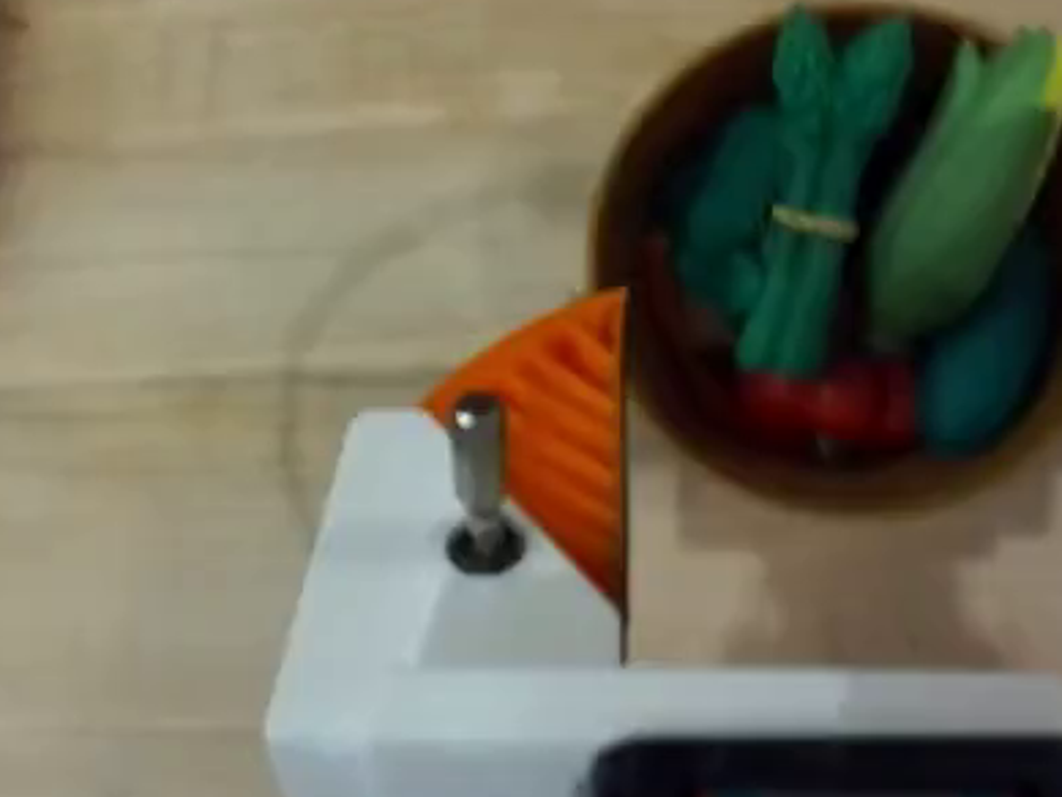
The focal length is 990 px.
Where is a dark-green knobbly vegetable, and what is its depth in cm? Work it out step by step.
Location: (986, 350)
Endpoints: (924, 439), (1053, 283)
Size in pixels = √((1053 - 924)² + (439 - 283)²) = 202 px
Physical size ≈ 6.0 cm
Depth = focal length · physical size / size in pixels = 990 · 6.0 / 202 = 29.4 cm
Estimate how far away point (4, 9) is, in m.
0.414
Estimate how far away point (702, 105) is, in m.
0.307
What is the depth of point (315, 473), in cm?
37.4
